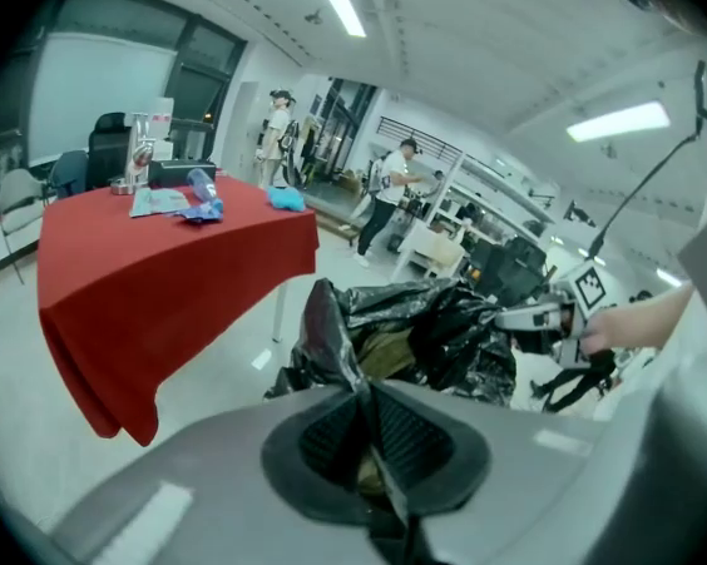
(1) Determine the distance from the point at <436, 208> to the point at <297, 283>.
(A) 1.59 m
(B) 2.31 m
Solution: B
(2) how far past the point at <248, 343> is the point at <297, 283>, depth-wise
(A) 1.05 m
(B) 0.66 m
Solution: B
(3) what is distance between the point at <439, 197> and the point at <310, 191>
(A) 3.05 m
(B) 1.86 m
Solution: A
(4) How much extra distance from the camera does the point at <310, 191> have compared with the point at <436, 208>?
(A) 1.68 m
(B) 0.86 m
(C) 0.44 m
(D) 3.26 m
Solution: A
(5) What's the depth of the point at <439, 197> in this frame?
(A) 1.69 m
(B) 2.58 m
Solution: B
